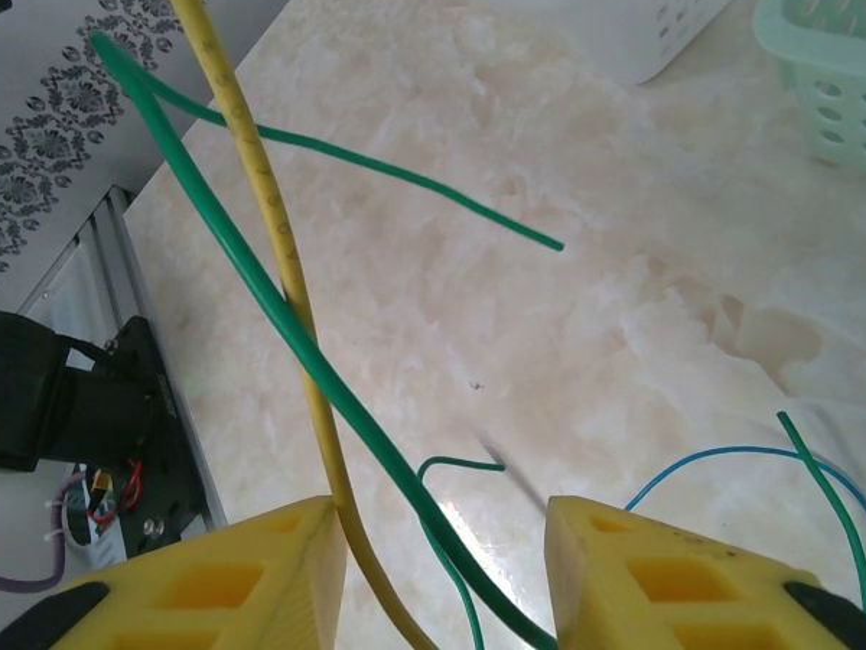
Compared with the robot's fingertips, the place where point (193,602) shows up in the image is lower.
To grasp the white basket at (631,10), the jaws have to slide right.
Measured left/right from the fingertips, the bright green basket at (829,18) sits 5.2 inches right.
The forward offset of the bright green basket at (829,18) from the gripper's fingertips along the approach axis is 5.7 inches.
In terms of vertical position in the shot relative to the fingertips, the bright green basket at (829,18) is further up.
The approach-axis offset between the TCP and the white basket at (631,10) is 7.0 inches.
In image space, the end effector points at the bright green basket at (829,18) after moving up.
